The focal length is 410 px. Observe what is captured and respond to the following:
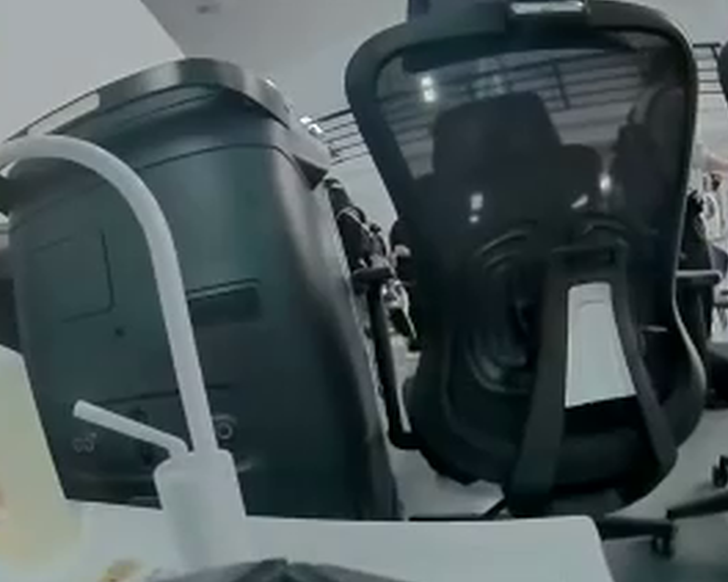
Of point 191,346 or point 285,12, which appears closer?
point 191,346

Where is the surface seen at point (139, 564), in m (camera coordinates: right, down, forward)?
(-0.199, 0.243, 0.289)

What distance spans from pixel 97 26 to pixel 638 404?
9.060 feet

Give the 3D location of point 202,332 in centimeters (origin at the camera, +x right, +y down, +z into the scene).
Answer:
(-20.7, 5.0, 50.8)

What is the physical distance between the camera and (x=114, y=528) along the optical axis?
33.4 cm

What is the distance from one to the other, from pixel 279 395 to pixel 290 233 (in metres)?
0.220

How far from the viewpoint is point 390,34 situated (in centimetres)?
52.0

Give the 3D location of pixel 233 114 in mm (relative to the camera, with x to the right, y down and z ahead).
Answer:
(-169, -243, 536)

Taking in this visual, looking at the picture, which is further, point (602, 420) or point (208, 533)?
point (602, 420)

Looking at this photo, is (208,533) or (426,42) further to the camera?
(426,42)

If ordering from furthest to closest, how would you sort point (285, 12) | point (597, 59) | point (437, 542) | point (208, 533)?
1. point (285, 12)
2. point (597, 59)
3. point (437, 542)
4. point (208, 533)

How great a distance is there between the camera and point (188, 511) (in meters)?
0.227

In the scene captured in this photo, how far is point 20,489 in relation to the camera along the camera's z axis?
0.956 feet

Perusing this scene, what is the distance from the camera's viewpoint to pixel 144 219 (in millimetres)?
238

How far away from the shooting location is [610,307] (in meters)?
0.535

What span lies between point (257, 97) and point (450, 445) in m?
0.555

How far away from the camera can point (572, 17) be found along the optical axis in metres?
0.487

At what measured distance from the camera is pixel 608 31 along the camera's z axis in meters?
0.502

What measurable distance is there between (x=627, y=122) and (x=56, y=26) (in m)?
2.340

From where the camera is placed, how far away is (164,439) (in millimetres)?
247

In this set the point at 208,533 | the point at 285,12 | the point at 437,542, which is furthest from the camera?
the point at 285,12

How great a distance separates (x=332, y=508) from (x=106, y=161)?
0.500m

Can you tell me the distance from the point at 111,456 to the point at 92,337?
18.0 centimetres
